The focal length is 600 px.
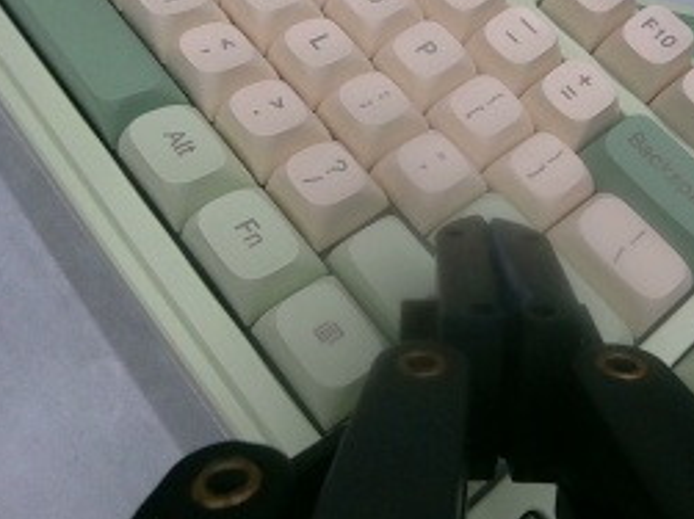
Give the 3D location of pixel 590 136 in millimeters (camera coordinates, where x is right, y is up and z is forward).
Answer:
(52, 27, 123)

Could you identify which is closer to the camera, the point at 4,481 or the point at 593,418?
the point at 593,418

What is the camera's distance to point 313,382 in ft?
0.328

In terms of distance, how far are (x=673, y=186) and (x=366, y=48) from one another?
0.239 ft

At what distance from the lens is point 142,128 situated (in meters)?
0.119

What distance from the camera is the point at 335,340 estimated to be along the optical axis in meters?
0.102

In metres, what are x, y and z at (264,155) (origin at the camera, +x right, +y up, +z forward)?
(-0.015, 0.020, 0.119)

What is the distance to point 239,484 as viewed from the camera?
62 mm

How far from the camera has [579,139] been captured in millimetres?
123

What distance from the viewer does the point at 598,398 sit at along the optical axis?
62mm

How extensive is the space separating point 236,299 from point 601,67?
9.9cm

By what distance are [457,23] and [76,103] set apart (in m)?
0.083

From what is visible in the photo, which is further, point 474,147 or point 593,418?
point 474,147

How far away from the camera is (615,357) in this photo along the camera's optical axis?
0.221ft

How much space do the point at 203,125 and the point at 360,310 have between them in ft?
0.160

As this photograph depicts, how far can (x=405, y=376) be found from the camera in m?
0.068

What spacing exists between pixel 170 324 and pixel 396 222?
4.4 centimetres

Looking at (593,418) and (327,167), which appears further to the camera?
(327,167)

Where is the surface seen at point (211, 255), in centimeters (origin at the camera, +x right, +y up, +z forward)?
(-2.3, 0.1, 11.0)

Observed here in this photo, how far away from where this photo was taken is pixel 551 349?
72mm

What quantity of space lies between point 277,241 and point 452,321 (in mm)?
44
